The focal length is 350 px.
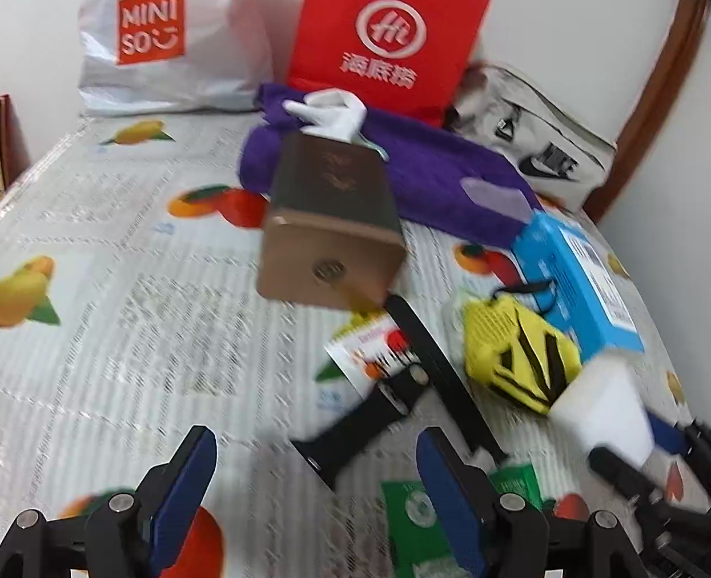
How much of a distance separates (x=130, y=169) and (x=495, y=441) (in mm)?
368

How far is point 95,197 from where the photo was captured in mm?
229

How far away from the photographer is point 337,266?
197 mm

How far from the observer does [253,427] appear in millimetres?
156

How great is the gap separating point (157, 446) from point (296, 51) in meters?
0.463

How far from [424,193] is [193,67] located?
28.8 centimetres

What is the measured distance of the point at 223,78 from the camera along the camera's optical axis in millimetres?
340

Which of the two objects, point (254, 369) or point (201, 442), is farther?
point (254, 369)

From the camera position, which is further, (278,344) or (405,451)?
(278,344)

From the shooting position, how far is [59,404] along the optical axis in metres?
0.124

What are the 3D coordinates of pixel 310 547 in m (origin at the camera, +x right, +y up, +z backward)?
(-0.018, -0.116, -0.126)

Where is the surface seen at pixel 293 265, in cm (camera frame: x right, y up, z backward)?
(-3.4, 1.4, -19.4)

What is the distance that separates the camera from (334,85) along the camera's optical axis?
420 millimetres

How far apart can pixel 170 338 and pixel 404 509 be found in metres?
0.149

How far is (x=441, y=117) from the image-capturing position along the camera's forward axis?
1.523 ft

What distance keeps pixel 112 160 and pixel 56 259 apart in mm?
144

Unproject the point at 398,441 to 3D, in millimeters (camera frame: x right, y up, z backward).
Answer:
(24, -81, -175)

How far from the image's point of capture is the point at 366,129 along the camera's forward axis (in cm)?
43.5

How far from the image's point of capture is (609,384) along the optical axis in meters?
0.155

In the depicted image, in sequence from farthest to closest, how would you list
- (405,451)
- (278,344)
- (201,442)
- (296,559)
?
(278,344)
(405,451)
(296,559)
(201,442)

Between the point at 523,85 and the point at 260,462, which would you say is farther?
the point at 523,85

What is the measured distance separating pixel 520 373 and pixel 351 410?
108 millimetres

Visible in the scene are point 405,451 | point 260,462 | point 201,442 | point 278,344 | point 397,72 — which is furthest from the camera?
point 397,72
